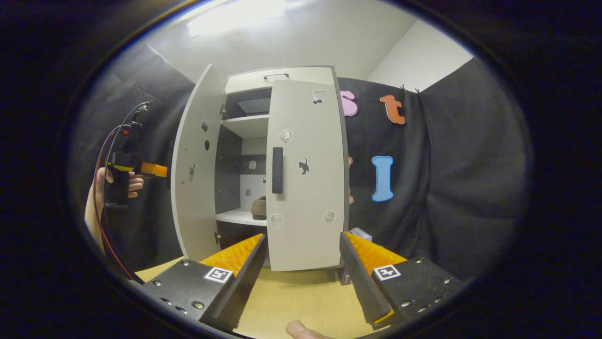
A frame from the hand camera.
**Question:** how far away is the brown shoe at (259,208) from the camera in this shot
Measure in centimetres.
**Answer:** Roughly 55.2 centimetres.

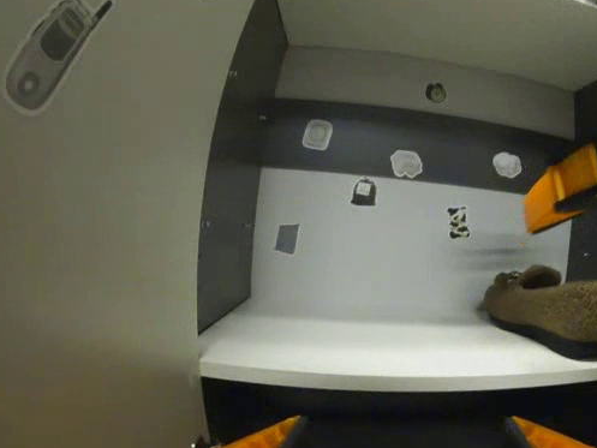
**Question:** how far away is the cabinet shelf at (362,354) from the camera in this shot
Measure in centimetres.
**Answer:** Roughly 30.8 centimetres.

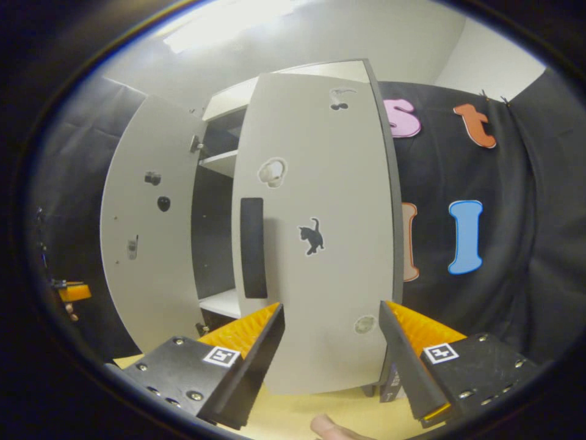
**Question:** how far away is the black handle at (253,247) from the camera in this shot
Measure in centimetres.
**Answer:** Roughly 27.4 centimetres.

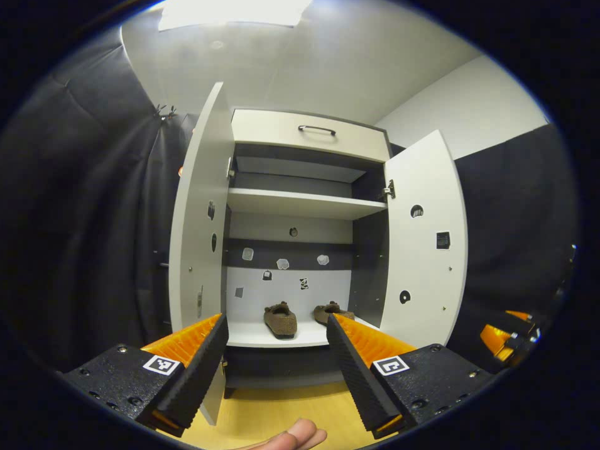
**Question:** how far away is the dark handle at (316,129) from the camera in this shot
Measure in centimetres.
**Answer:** Roughly 53.8 centimetres.

